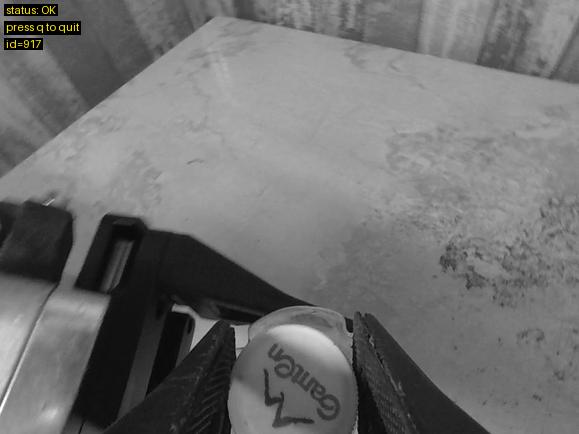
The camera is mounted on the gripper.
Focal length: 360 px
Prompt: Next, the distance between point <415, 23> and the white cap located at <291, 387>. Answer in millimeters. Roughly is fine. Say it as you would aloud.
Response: Five hundred eighty-nine millimetres.

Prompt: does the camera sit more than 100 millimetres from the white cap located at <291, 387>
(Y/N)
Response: N.

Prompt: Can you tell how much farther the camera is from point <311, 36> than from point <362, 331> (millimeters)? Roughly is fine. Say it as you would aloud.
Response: Five hundred thirty-four millimetres.

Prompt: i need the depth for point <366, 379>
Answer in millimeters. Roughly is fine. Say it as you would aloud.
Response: Seventy-eight millimetres.

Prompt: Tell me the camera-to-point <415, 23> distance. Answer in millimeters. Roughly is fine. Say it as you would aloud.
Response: Five hundred thirty-one millimetres.

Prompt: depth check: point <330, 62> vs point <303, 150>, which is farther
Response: Point <330, 62>.

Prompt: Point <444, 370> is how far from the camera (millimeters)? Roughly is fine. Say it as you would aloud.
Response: Two hundred eighty-four millimetres.

